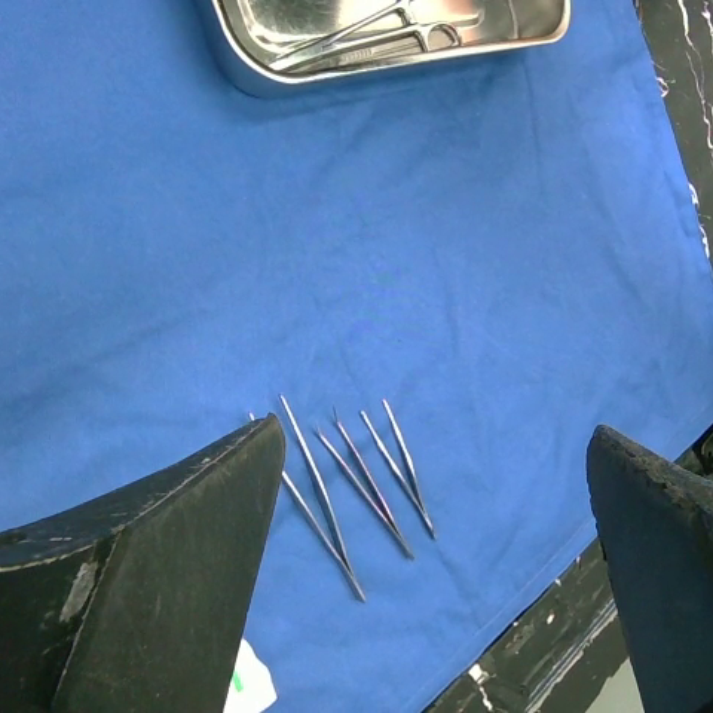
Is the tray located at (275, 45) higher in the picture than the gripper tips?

Yes.

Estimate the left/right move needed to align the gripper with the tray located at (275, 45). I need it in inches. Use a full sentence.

The arm's lateral step to align the jaws with the tray located at (275, 45) is 3.6 inches left.

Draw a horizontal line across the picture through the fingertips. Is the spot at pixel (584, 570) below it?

Yes.

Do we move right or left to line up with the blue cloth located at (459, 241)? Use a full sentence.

In this image, the blue cloth located at (459, 241) sits on the gripper's right.

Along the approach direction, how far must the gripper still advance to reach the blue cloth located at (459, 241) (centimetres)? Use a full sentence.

The forward distance from the fingertips along the approach axis to the blue cloth located at (459, 241) is 23.1 centimetres.

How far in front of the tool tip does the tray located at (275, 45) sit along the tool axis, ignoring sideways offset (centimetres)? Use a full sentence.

The fingertips would draw even with the tray located at (275, 45) after a forward move of 25.9 centimetres.

